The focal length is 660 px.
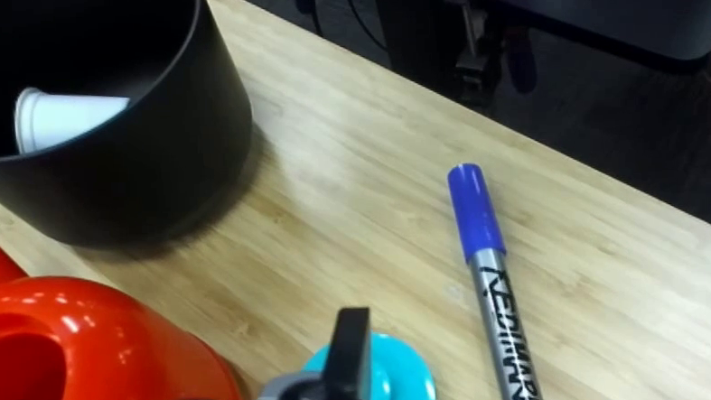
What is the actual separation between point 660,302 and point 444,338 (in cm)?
8.9

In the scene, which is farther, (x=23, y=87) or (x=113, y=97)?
(x=113, y=97)

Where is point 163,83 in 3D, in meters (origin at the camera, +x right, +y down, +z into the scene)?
(-0.071, -0.043, 0.262)

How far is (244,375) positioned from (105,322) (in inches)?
3.27

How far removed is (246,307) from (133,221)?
0.060 meters

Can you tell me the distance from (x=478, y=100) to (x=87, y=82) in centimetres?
30.5

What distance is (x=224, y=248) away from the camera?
0.317 m

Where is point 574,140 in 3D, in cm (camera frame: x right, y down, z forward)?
(46.3, -12.8, 137.6)

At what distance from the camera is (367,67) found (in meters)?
0.365

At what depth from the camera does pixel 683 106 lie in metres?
1.368

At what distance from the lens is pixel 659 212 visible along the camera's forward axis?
0.278 metres

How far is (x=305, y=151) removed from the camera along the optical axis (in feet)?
1.119

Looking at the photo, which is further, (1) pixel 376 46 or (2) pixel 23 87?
(1) pixel 376 46

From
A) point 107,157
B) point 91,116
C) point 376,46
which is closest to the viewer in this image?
point 107,157

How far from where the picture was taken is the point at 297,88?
0.366 meters

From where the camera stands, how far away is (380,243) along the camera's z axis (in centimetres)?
30.0

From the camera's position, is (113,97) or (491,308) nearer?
(491,308)

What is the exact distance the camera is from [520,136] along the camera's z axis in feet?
1.034

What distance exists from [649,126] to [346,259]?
1242 mm

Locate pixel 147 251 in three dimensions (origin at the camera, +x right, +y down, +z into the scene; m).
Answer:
(-0.098, 0.025, 0.327)

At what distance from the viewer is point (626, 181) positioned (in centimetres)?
128.8

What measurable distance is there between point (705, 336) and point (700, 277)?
0.026m

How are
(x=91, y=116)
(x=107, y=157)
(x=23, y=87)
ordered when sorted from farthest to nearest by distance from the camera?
(x=23, y=87) → (x=91, y=116) → (x=107, y=157)
